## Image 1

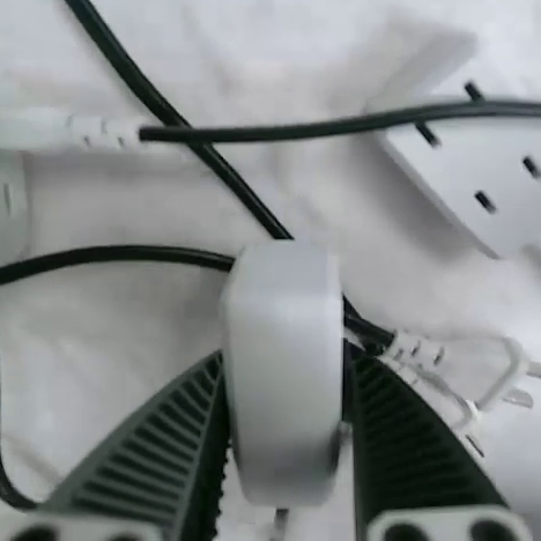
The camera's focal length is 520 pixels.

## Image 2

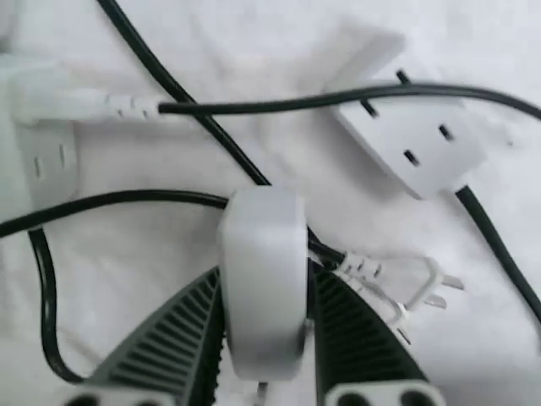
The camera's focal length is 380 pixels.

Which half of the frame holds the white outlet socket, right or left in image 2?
right
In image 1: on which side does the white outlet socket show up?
right
